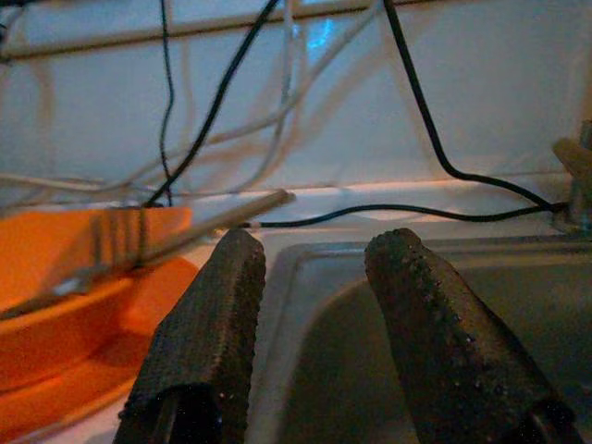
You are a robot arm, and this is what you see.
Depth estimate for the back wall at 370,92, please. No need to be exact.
34 centimetres
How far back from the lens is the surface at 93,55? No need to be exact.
36 centimetres
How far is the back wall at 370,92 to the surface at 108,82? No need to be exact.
26 centimetres
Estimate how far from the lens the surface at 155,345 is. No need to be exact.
6 centimetres
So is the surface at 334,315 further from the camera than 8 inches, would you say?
yep
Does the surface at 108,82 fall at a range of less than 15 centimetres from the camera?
nope
